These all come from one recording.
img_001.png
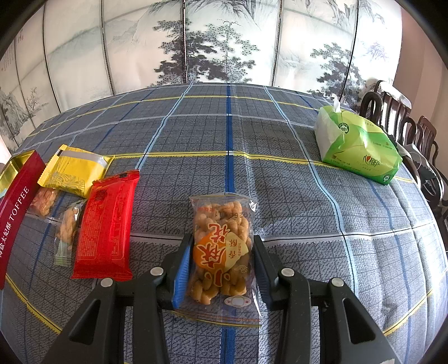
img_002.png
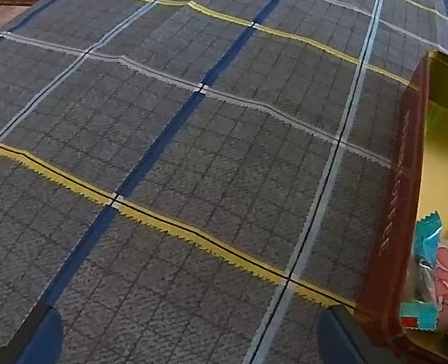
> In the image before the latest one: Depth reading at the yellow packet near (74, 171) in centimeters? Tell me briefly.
Roughly 14.9 cm.
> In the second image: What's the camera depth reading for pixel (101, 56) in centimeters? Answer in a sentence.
That's 28.3 cm.
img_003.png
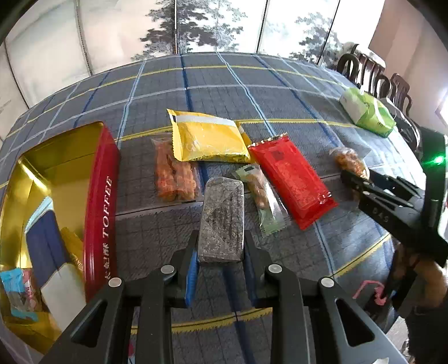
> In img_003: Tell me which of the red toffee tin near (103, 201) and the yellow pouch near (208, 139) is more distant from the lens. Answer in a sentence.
My answer is the yellow pouch.
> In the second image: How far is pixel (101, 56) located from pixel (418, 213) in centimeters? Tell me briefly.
Looks like 25.8 cm.
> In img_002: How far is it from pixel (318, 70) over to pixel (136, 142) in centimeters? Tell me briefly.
16.1 cm
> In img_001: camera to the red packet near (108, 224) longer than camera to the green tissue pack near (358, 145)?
no
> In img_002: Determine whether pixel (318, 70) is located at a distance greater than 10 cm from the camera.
yes
